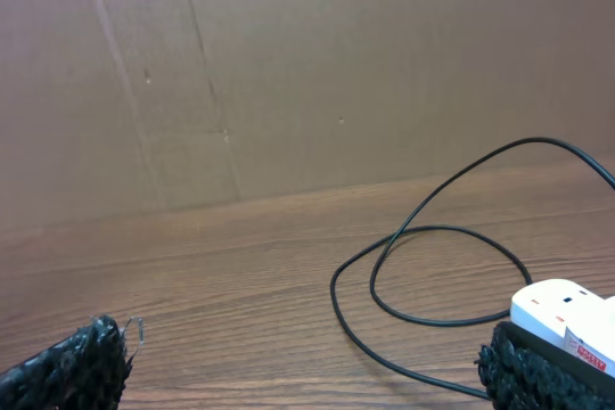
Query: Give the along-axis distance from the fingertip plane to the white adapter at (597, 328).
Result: ~116 mm
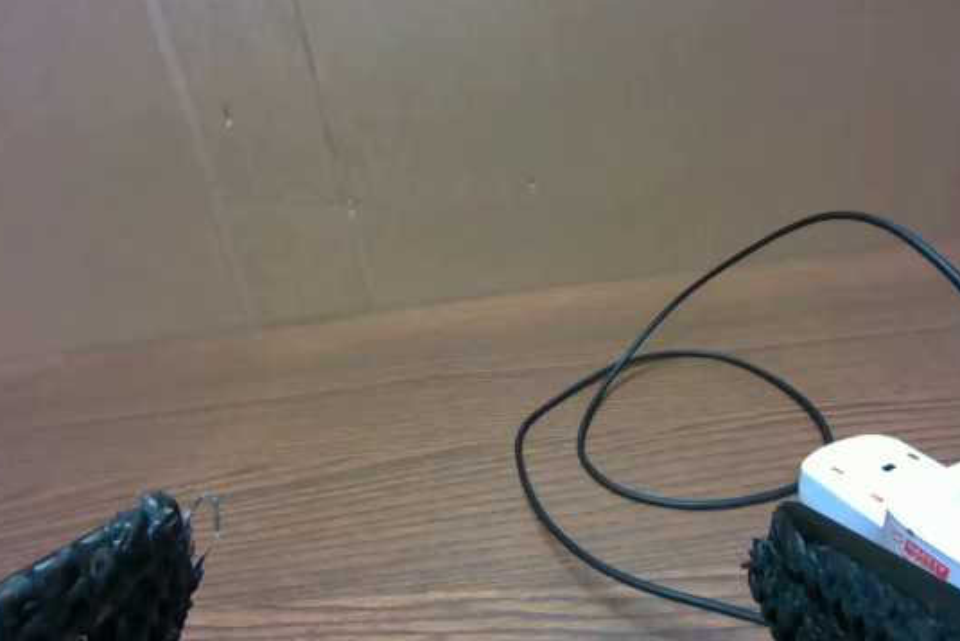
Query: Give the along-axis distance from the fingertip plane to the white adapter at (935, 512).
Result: ~116 mm
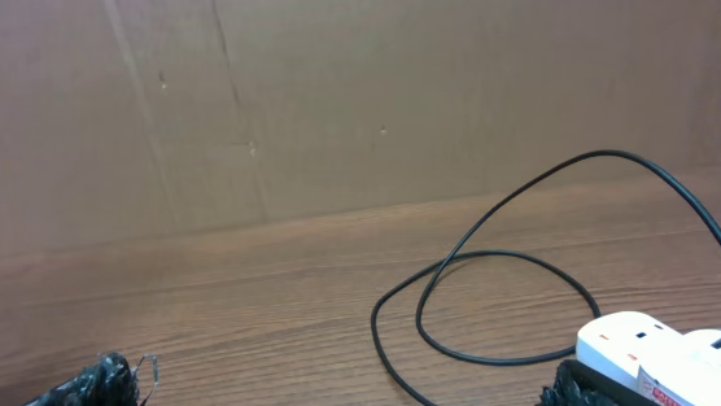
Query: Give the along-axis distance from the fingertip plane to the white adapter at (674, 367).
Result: ~116 mm
